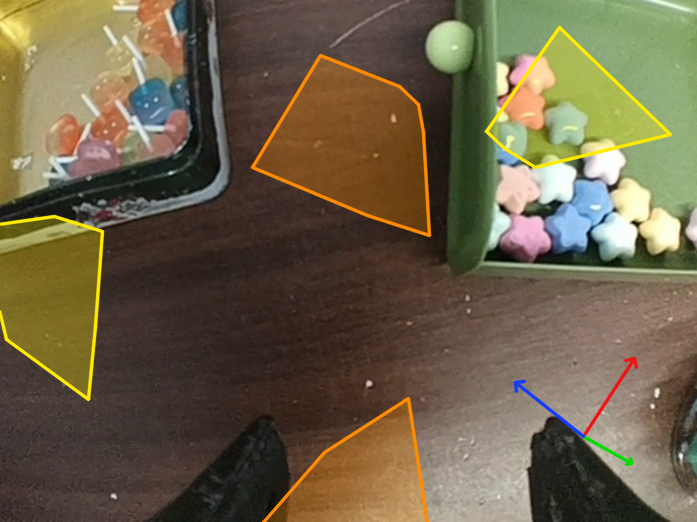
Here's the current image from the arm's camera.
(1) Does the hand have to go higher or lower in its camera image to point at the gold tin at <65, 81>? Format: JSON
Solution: {"value": "up"}
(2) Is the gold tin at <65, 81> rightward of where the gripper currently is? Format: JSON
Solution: {"value": false}
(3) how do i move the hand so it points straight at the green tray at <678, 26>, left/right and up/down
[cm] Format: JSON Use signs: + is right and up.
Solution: {"right_cm": 17.8, "up_cm": 7.9}
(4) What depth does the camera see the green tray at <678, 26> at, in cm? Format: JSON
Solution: {"value_cm": 26.7}
